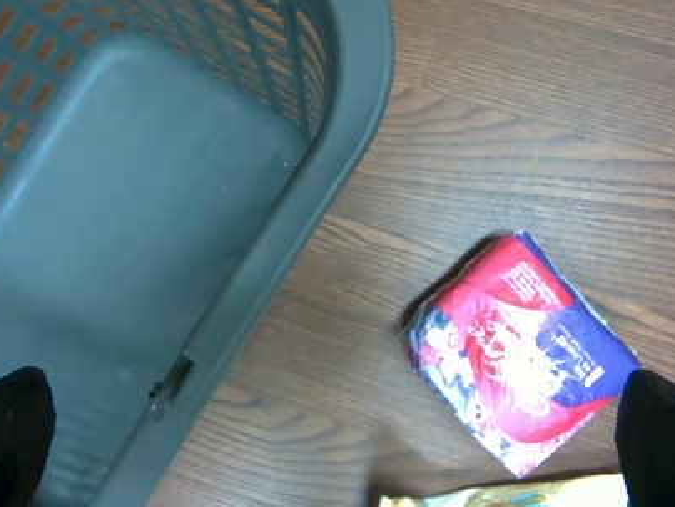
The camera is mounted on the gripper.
<question>narrower than 3 inches, the packet at (522, 358)? Return a boolean.</question>
<answer>false</answer>
<question>From this vantage point, how far off is the packet at (522, 358)? (in inches) Leave out the unit.</question>
<answer>14.8</answer>
<question>Camera-to-grey basket at (92, 72) range? (in inches) Leave out the unit.</question>
<answer>18.0</answer>
